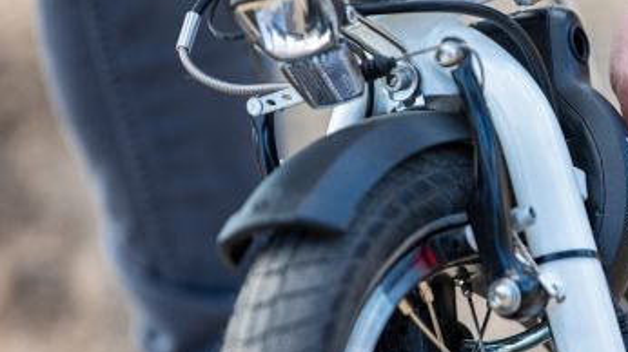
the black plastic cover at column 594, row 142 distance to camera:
1.166 metres
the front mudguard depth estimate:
1.030 metres
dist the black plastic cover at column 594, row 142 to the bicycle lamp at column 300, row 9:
0.169 metres
